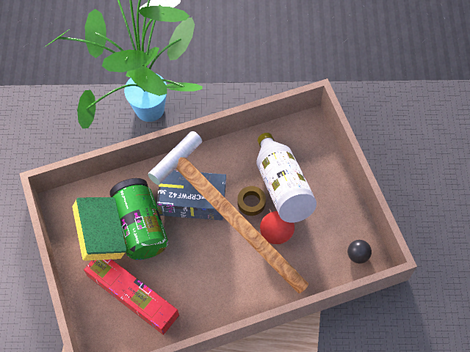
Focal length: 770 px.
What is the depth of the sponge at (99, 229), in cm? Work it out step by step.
Physical size ≈ 11.3 cm
Edges: (93, 197), (105, 259)
Size in the image = √((105 − 93)² + (259 − 197)²) = 63 px
Distance = focal length × physical size / size in the image = 770 × 11.3 / 63 = 138.1 cm
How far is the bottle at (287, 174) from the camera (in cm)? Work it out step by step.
Physical size ≈ 6.8 cm
Edges: (266, 185), (300, 168)
Size in the image = √((300 − 266)² + (185 − 168)²) = 38 px
Distance = focal length × physical size / size in the image = 770 × 6.8 / 38 = 137.8 cm
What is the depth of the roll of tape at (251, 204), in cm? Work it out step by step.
Physical size ≈ 5.5 cm
Edges: (251, 186), (251, 215)
Size in the image = 215 − 186 = 29 px
Distance = focal length × physical size / size in the image = 770 × 5.5 / 29 = 146.0 cm
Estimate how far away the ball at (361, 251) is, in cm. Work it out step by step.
Physical size ≈ 4.1 cm
Edges: (347, 251), (371, 251)
Size in the image = 371 − 347 = 24 px
Distance = focal length × physical size / size in the image = 770 × 4.1 / 24 = 131.5 cm
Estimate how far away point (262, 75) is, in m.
2.411
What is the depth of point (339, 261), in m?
1.397
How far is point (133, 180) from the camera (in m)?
1.390
